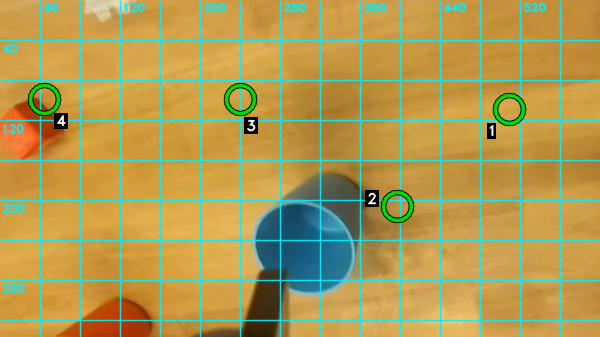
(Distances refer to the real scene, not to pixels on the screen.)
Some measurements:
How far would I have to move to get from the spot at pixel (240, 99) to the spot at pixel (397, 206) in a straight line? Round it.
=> 15 cm
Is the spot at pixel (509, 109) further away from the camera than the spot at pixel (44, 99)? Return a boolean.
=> false
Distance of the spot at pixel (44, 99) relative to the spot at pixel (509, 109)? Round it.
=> 39 cm
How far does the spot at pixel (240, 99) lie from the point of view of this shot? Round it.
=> 51 cm
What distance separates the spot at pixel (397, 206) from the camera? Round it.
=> 50 cm
